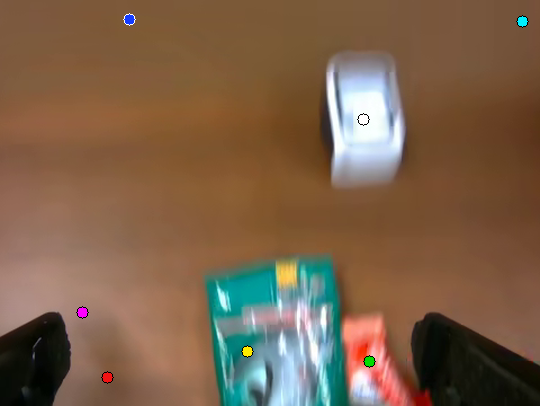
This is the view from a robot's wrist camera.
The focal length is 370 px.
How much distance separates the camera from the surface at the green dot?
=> about 0.364 meters
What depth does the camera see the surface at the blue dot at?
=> about 0.435 meters
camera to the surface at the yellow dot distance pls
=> about 0.364 meters
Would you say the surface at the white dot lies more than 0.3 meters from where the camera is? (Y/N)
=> Y
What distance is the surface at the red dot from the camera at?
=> about 0.358 meters
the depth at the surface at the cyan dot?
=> about 0.501 meters
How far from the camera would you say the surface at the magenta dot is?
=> about 0.389 meters
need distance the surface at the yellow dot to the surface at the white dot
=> about 0.308 meters
